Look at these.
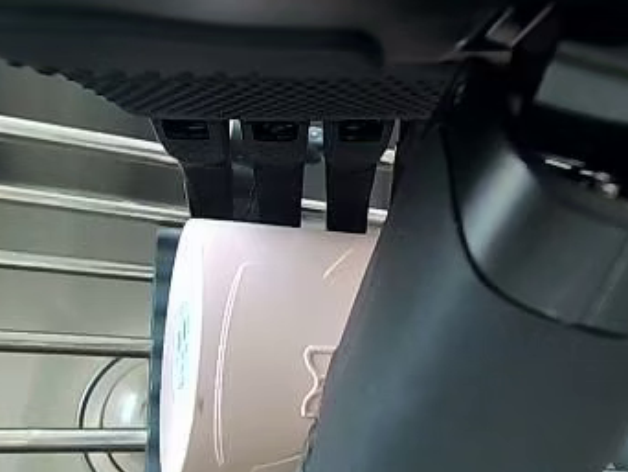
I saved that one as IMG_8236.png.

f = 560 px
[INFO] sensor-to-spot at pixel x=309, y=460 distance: 10.0cm
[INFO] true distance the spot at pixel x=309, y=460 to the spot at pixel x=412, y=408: 3.2cm
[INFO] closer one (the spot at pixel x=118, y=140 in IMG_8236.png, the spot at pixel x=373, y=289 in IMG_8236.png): the spot at pixel x=373, y=289 in IMG_8236.png
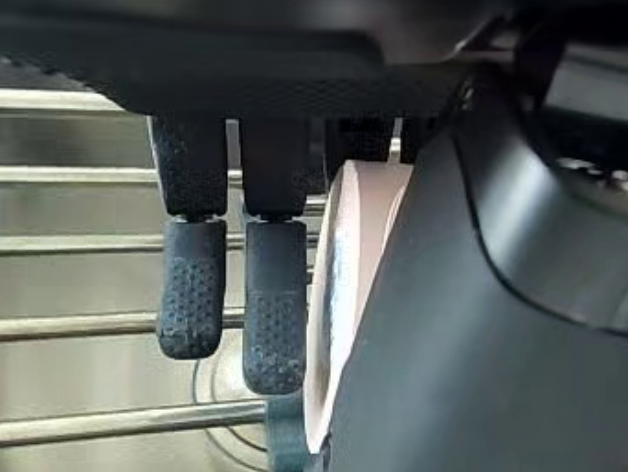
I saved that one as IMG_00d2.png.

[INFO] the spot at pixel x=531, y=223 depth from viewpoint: 5.5cm
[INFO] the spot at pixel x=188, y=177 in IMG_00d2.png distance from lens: 14.0cm
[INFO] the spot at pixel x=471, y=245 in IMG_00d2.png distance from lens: 6.0cm
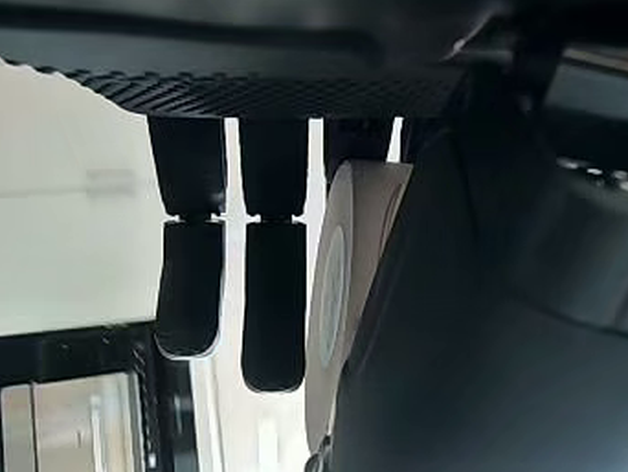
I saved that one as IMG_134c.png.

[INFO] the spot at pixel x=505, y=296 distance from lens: 6.1cm
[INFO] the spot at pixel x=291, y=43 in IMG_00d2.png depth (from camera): 5.8cm
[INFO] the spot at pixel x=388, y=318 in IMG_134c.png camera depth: 7.3cm
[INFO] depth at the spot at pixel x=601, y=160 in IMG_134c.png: 5.6cm
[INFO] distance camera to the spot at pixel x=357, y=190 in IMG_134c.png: 10.9cm
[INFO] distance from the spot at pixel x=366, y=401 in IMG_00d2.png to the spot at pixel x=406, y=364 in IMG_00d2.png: 1.1cm
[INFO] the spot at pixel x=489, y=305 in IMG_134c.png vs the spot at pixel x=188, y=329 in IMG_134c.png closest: the spot at pixel x=489, y=305 in IMG_134c.png
